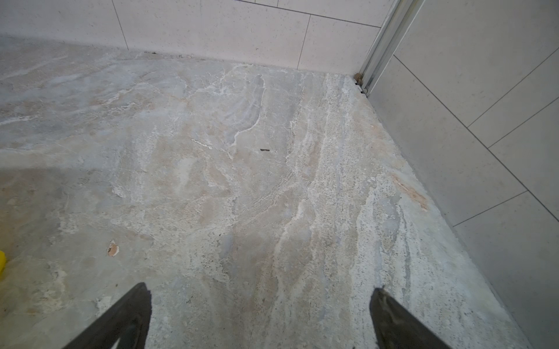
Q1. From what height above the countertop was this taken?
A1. 170 millimetres

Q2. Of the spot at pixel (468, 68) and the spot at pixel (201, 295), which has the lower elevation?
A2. the spot at pixel (201, 295)

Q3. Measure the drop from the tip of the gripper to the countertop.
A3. 66 millimetres

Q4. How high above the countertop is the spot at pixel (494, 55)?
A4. 112 millimetres

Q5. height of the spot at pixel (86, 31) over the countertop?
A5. 16 millimetres

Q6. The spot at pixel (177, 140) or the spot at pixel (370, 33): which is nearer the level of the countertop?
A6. the spot at pixel (177, 140)

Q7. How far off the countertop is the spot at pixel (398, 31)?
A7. 80 millimetres

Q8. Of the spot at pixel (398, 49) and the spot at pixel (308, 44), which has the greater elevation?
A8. the spot at pixel (398, 49)

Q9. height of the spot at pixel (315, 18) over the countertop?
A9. 73 millimetres

